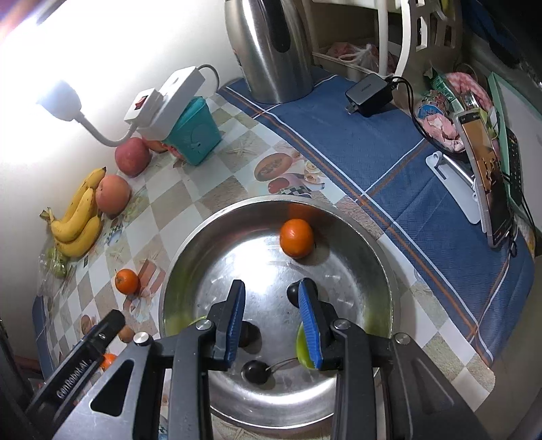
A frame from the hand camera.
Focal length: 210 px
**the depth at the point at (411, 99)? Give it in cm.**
24.3 centimeters.

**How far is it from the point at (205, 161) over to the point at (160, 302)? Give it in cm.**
21.2 centimeters.

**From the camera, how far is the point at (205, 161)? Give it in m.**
0.294 meters.

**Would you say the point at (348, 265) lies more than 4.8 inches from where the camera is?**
Yes.

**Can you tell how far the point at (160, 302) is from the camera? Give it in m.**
0.192 meters.

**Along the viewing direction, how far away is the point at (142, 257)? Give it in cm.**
25.8 centimeters.

